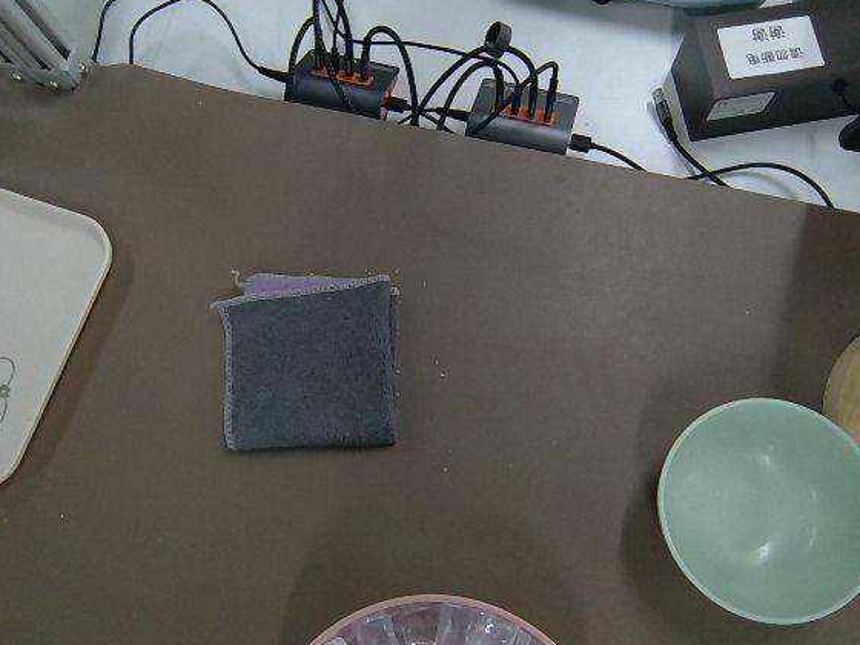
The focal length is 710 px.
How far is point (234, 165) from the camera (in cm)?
56.4
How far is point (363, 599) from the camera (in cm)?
48.5
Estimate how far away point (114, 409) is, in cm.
52.5
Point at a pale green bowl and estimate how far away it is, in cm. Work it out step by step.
Position in the image: (770, 495)
Edges: (770, 400), (770, 622)
Span in pixels = 622 - 400 = 222 px
Physical span ~ 13.4 cm
Depth = focal length * physical span / span in pixels = 710 * 13.4 / 222 = 42.9 cm
